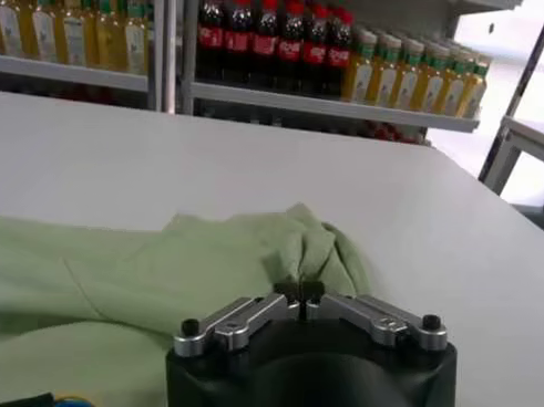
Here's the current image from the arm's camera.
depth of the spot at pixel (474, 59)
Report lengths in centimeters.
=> It's about 104.8 cm away.
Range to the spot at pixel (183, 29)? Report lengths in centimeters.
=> It's 95.2 cm away.
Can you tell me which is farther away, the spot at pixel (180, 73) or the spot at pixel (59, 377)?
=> I'd go with the spot at pixel (180, 73).
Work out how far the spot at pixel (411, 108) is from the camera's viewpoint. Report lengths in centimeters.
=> Maybe 110.1 cm.
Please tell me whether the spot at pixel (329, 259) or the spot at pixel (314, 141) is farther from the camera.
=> It's the spot at pixel (314, 141).
